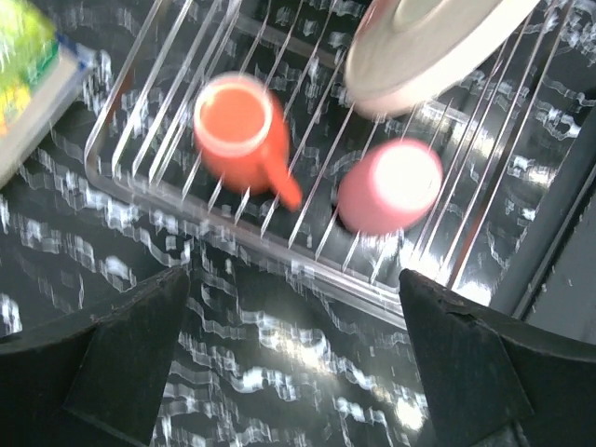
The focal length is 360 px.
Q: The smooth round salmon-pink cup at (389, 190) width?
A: 0.064 meters
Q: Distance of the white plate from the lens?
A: 0.263 meters
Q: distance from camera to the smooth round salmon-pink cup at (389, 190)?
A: 0.261 meters
